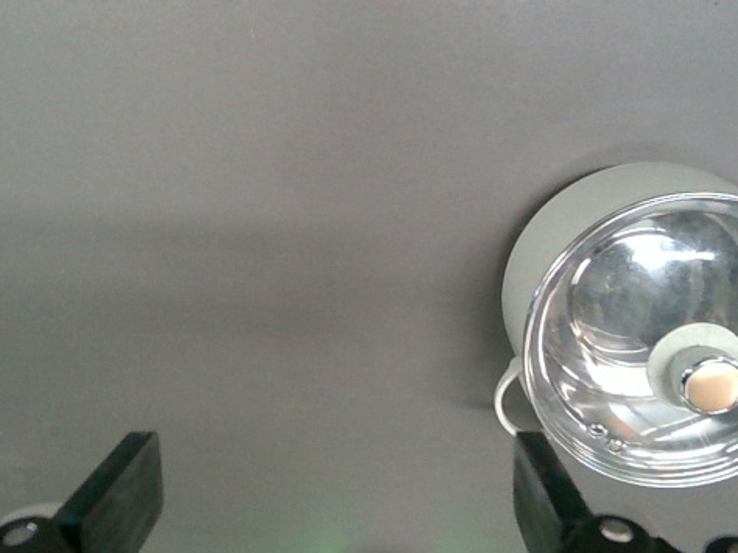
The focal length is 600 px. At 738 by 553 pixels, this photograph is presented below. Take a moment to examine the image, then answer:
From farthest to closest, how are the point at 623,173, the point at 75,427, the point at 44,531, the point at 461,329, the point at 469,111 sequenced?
1. the point at 75,427
2. the point at 461,329
3. the point at 469,111
4. the point at 623,173
5. the point at 44,531

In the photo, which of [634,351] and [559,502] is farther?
[634,351]

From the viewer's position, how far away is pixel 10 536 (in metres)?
0.108

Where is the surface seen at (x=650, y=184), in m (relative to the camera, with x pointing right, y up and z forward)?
(0.217, 0.071, 0.462)

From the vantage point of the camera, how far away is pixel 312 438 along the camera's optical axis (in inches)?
26.34

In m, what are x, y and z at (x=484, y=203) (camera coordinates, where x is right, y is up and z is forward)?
(0.110, 0.070, 0.569)

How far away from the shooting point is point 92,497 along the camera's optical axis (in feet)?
0.401

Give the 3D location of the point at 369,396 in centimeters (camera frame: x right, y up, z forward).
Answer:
(0.1, -12.6, 64.7)

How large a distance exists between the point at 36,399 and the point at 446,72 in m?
0.566

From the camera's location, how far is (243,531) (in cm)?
71.9

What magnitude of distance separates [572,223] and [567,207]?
37mm

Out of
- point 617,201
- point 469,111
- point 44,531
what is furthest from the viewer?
point 469,111

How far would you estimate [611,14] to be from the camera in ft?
1.658

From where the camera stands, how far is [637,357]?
56.2 cm

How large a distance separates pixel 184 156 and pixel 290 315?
189mm

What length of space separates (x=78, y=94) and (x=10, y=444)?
16.45 inches

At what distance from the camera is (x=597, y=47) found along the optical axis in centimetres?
51.5

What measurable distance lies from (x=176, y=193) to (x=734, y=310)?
1.731 feet

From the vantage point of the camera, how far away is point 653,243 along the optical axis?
1.720 ft

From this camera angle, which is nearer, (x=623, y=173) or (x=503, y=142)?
(x=623, y=173)

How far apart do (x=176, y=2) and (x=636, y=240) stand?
0.461 metres

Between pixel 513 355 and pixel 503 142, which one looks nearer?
pixel 503 142

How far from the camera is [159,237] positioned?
60.3 cm
